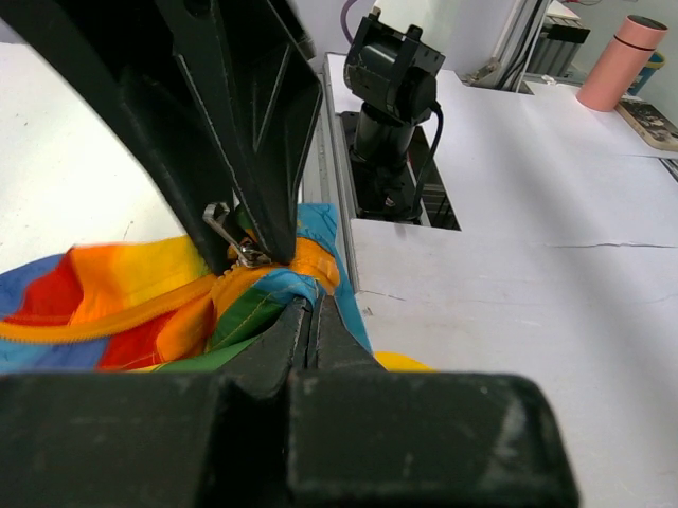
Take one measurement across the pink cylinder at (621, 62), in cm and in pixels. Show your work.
True size: about 6.4 cm
Edges: (603, 51), (637, 73)
Size in pixels = sqrt((637 - 603)^2 + (73 - 51)^2) = 40 px
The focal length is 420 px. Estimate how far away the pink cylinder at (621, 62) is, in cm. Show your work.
Distance = focal length * true size / size in pixels = 420 * 6.4 / 40 = 67.2 cm
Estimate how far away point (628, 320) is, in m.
0.39
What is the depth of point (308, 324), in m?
0.11
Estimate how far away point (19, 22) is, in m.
0.12
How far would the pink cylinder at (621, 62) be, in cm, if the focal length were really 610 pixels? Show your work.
Distance = focal length * true size / size in pixels = 610 * 6.4 / 40 = 97.6 cm
